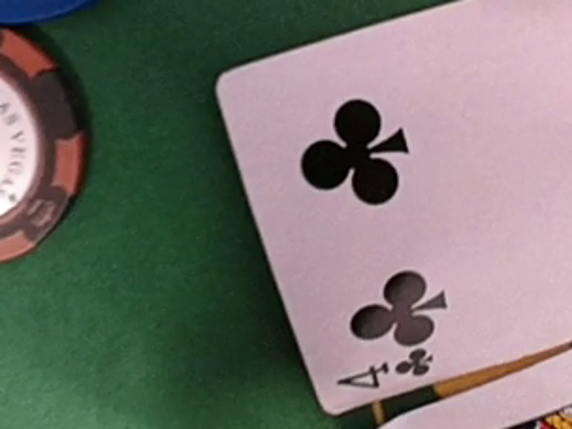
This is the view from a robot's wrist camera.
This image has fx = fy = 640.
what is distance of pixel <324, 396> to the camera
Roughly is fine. around 11 cm
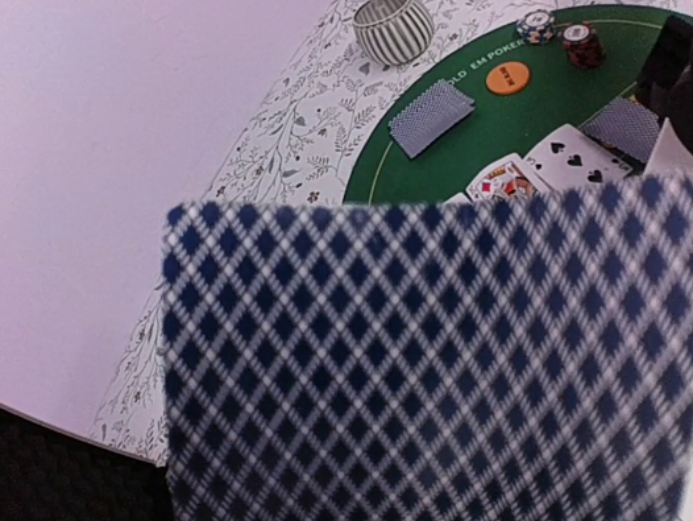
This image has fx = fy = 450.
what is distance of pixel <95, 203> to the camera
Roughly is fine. around 54 cm
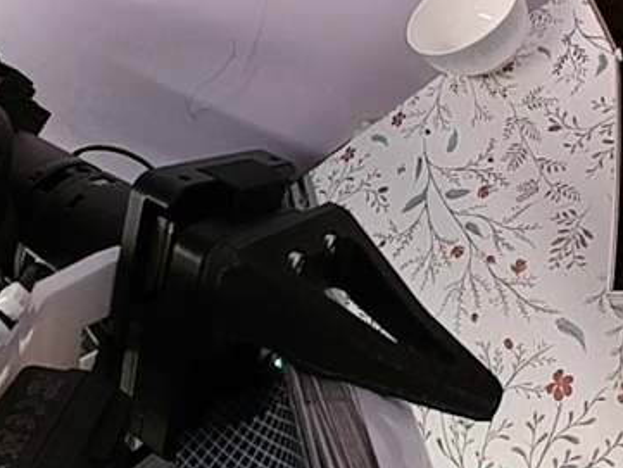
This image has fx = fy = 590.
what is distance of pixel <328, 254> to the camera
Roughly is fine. around 17 cm
